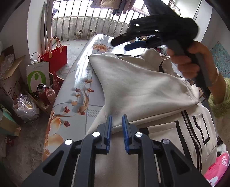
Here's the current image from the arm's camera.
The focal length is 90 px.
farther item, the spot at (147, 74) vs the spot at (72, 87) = spot at (147, 74)
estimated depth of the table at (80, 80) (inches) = 6.8
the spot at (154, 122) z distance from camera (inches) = 5.9
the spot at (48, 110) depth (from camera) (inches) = 18.9
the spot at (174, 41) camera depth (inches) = 4.0
